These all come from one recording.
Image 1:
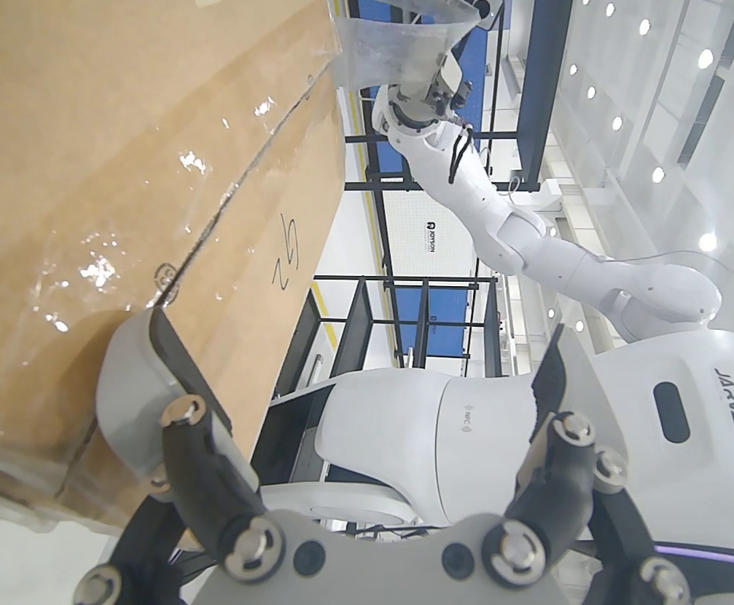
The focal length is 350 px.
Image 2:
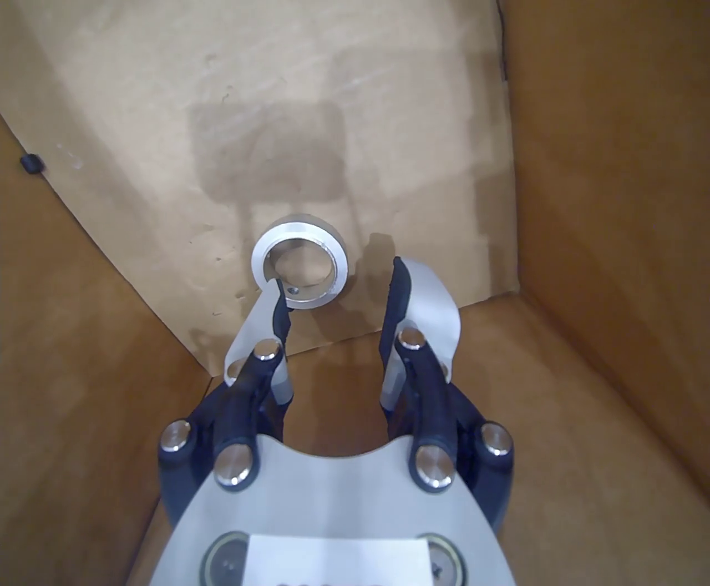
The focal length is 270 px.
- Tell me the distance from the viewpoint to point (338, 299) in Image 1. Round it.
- 2.7 m.
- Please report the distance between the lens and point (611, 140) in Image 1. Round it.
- 4.7 m.
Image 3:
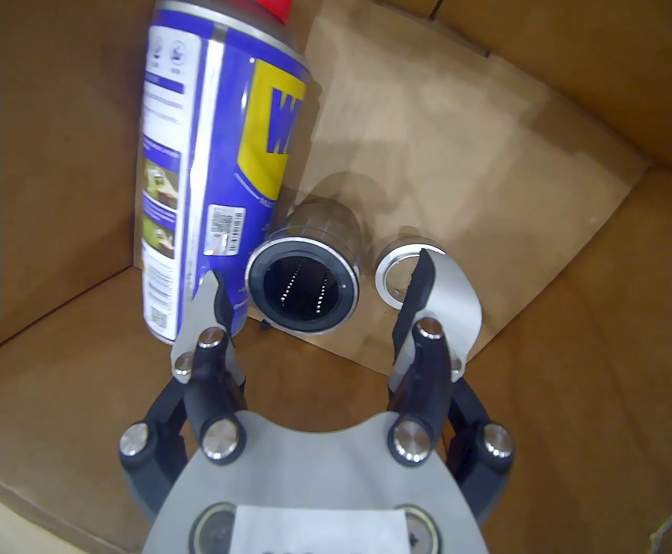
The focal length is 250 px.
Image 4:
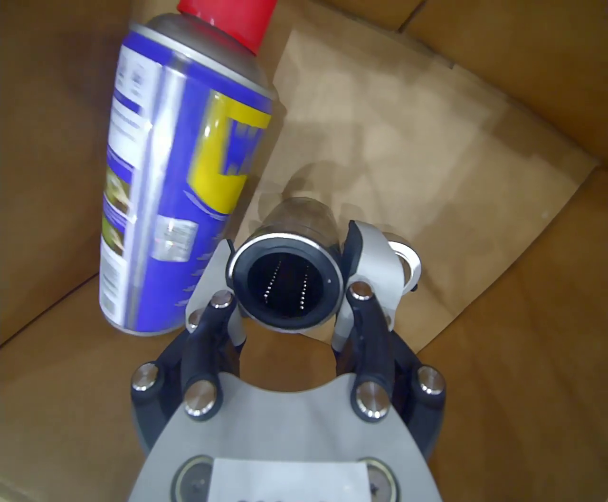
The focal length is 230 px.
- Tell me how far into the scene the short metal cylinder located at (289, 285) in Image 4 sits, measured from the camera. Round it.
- 0.1 m.
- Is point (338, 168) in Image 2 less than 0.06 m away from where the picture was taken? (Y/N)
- N.
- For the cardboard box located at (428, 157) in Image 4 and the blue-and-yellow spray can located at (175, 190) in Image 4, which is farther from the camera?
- The cardboard box.
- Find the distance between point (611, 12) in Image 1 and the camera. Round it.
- 4.4 m.
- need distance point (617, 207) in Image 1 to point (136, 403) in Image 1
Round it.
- 5.8 m.
